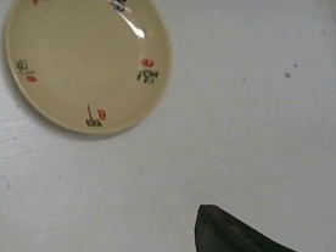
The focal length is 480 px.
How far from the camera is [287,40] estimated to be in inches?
21.20

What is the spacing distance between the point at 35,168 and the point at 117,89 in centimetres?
10.2

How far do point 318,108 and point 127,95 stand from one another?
8.76 inches

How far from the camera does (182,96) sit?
1.529 feet

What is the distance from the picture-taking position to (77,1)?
424 mm

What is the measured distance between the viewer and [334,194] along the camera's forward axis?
534 mm

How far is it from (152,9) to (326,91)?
220mm

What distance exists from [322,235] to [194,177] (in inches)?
6.25

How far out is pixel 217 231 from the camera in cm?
12.9

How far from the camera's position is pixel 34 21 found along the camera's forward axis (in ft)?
1.311

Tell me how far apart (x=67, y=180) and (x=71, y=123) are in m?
0.049

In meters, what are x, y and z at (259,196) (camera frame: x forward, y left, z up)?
(0.489, -0.088, -0.070)

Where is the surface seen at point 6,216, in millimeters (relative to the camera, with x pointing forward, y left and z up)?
(370, 130, -73)

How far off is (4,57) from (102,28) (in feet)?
0.306

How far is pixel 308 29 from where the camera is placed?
1.818 feet

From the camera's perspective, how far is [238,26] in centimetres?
51.1

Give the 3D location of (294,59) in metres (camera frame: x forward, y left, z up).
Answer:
(0.538, -0.128, 0.069)

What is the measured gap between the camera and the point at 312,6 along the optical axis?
562 mm
